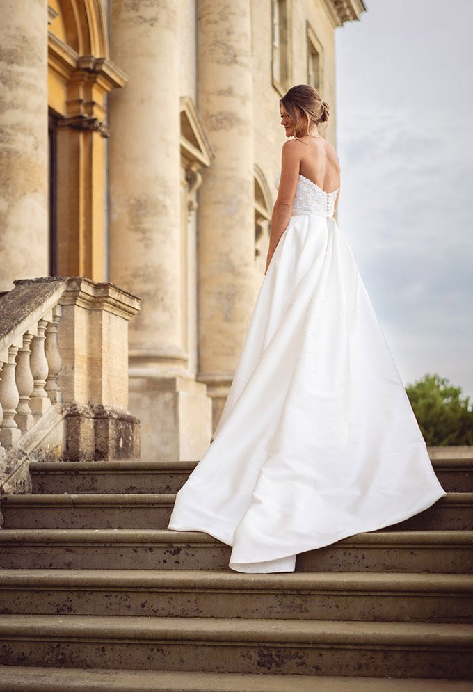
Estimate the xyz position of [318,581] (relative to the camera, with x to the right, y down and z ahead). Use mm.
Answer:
(353, 1011, 4195)

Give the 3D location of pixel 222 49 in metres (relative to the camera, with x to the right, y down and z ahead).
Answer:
(-0.19, -3.90, 12.84)

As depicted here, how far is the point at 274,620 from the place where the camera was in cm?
424

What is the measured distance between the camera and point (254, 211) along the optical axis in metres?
14.6

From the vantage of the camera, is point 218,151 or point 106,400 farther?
point 218,151

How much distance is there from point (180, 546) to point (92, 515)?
719 mm

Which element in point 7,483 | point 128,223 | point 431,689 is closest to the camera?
point 431,689

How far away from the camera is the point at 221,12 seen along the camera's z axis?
12.8 m

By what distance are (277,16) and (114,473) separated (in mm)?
13469

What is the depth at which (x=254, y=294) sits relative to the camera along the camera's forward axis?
540 inches

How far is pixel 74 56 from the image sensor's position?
407 inches

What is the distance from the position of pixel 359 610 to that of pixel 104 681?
111cm

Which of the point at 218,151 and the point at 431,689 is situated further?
the point at 218,151

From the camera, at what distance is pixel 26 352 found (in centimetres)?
603

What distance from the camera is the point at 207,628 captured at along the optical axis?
13.5 ft

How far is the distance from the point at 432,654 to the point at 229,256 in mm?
9280

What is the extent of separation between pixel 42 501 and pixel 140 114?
243 inches

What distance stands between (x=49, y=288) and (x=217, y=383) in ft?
21.7

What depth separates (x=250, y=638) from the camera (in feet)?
13.2

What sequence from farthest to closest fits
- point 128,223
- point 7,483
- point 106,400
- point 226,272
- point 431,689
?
point 226,272 > point 128,223 > point 106,400 > point 7,483 > point 431,689

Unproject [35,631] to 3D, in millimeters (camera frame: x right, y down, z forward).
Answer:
(-876, 1244, 4258)

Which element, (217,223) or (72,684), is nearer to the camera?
(72,684)

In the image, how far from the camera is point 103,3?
10594mm
